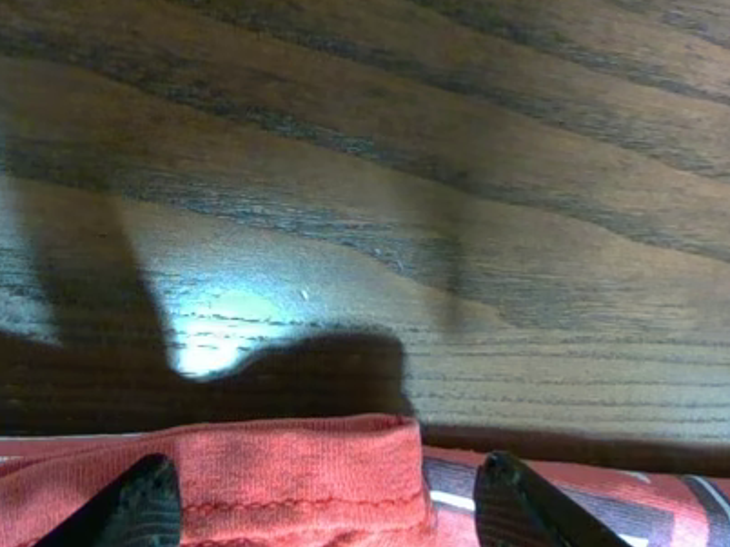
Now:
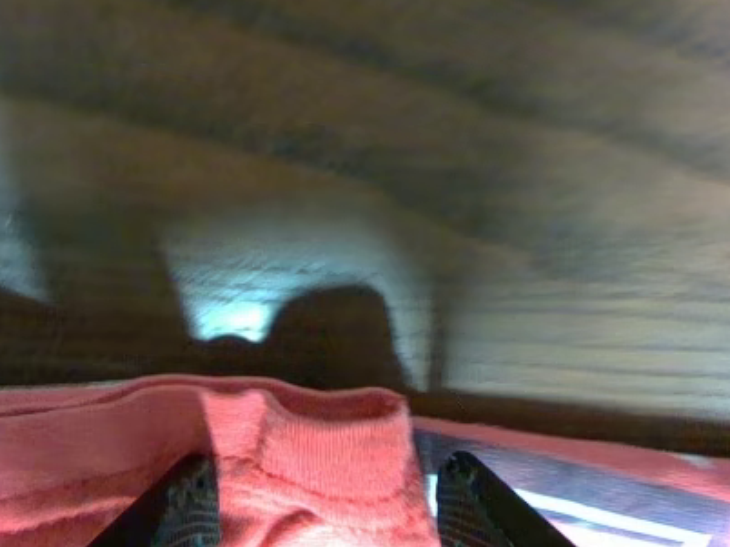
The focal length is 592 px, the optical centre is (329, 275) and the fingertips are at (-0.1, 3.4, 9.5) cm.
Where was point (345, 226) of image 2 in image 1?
[346, 287]
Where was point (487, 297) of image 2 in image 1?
[464, 343]
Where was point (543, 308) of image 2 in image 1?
[511, 351]
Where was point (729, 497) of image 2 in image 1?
[666, 506]
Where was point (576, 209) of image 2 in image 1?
[538, 271]
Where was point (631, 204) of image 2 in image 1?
[582, 266]
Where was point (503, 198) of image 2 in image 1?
[477, 263]
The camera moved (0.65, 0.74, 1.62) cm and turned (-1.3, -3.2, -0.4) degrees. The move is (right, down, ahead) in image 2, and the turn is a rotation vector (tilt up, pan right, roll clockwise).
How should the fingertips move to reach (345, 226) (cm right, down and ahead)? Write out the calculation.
In image 1: (346, 287)
Lens distortion: small
With the camera's turn undone = (346, 287) rotated by (1.3, 3.2, 0.4) degrees = (379, 274)
Shift in y = 274 - 226 = 48 px
Pixels from centre = 274 - 275 = -1 px
Depth = (focal length · move down - pixels from centre · move ahead) / shift = (592 · 0.74 - (-1) · 1.62) / 48 = (438.08 - (-1.62)) / 48 = 439.7 / 48 = 9.2 cm
Right of the camera = (x - centre x) · depth / focal length = (345 - 329) · 9.2 / 592 = 0.2 cm
Down from the camera = (y - centre y) · depth / focal length = (226 - 275) · 9.2 / 592 = -0.8 cm
Offset = (right, down, depth) - fingertips = (0.2, -0.8, 9.2) - (-0.1, 3.4, 9.5) = (0.3, -4.2, -0.3) cm
Between the fingers? no
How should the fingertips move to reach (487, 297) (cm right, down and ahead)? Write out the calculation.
In image 1: (464, 343)
Lens distortion: small
With the camera's turn undone = (464, 343) rotated by (1.3, 3.2, 0.4) degrees = (498, 331)
Shift in y = 331 - 297 = 34 px
Pixels from centre = 331 - 275 = 56 px
Depth = (focal length · move down - pixels from centre · move ahead) / shift = (592 · 0.74 - 56 · 1.62) / 34 = (438.08 - 90.72) / 34 = 347.36 / 34 = 10.2 cm
Right of the camera = (x - centre x) · depth / focal length = (487 - 329) · 10.2 / 592 = 2.7 cm
Down from the camera = (y - centre y) · depth / focal length = (297 - 275) · 10.2 / 592 = 0.4 cm
Offset = (right, down, depth) - fingertips = (2.7, 0.4, 10.2) - (-0.1, 3.4, 9.5) = (2.8, -3.0, 0.7) cm
Between the fingers? no
